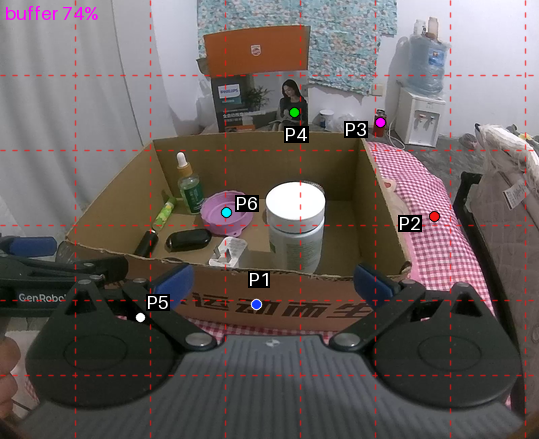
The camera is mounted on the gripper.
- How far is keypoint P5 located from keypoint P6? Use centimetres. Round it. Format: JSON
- {"result_cm": 31}
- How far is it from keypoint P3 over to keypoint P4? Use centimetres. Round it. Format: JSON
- {"result_cm": 73}
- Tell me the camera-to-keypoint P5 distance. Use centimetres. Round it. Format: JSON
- {"result_cm": 7}
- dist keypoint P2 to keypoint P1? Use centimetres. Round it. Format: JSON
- {"result_cm": 31}
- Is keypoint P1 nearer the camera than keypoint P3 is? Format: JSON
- {"result": true}
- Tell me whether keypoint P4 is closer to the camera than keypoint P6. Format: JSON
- {"result": false}
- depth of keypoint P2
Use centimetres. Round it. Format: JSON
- {"result_cm": 33}
